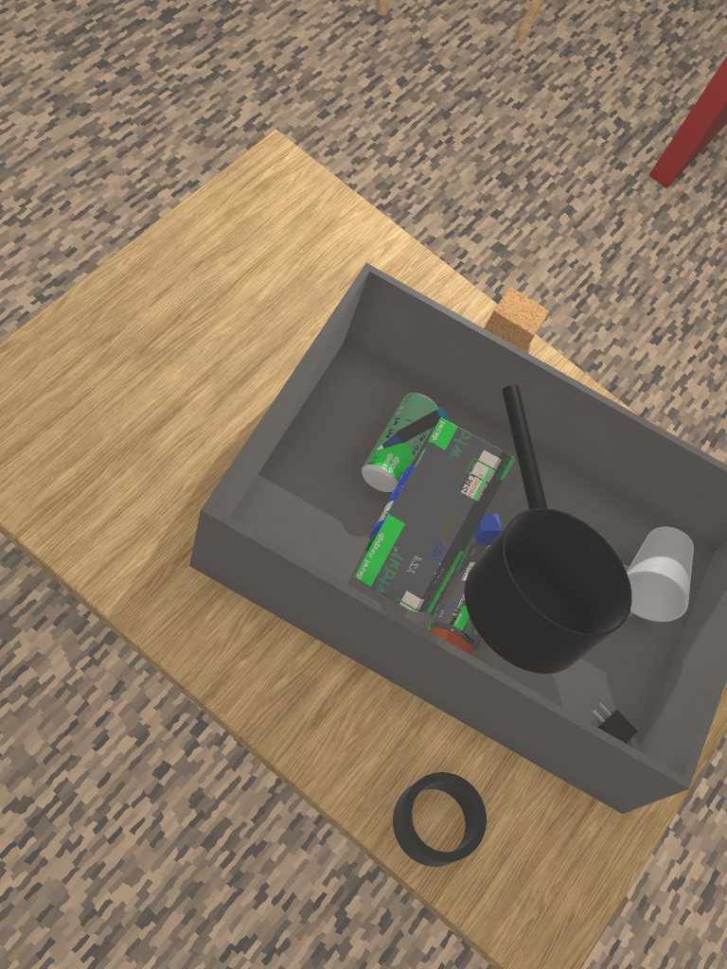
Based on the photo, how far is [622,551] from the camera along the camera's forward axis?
1.475 m

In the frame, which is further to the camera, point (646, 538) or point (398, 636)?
point (646, 538)

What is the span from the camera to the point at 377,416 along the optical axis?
1.483 m

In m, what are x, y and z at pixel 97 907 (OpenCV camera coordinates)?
(-0.444, 0.707, 1.849)

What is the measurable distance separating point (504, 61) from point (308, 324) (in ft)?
5.596

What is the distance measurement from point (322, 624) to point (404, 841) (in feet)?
0.852

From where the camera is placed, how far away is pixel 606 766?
48.50 inches

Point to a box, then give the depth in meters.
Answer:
(434, 517), 1.206 meters

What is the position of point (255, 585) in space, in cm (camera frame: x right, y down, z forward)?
(-12.7, 11.8, 129.1)

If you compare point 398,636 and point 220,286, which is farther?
point 220,286

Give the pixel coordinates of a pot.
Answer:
(546, 575)

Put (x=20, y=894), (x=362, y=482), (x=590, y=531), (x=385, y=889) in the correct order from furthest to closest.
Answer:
1. (x=385, y=889)
2. (x=20, y=894)
3. (x=362, y=482)
4. (x=590, y=531)

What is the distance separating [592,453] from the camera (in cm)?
145.8

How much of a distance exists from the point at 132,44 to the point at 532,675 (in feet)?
6.520

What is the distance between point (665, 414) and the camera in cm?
253.3

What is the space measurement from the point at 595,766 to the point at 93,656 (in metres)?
1.086

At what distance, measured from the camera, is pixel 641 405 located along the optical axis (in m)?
2.530

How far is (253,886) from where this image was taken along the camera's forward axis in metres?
1.915

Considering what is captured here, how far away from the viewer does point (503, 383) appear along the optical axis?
4.685 feet
